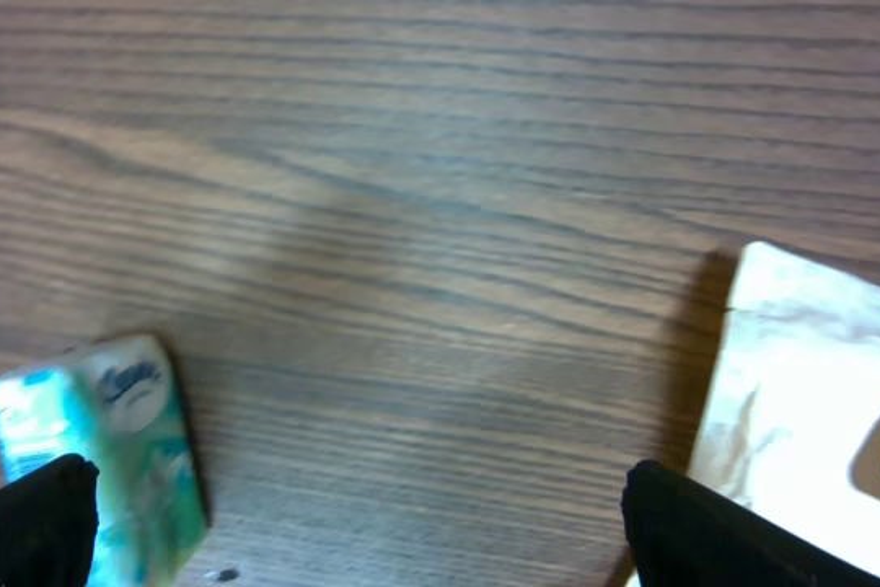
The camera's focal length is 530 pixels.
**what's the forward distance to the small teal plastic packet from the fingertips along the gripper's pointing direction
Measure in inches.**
about 1.5 inches

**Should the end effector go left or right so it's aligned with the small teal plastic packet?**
left

